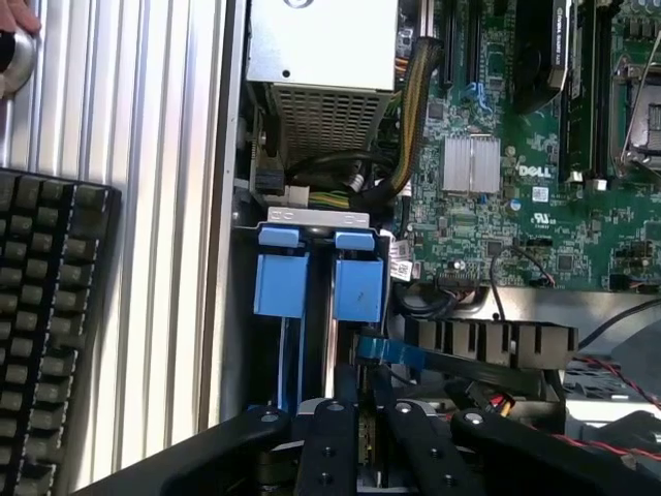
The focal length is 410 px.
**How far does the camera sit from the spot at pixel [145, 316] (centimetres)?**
33.1

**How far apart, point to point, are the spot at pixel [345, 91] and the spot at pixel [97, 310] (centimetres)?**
26.5

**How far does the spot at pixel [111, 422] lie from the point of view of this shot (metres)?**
0.327

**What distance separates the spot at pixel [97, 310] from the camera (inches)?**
12.5

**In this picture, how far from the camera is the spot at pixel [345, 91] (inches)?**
6.8

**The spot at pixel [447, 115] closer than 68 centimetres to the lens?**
yes

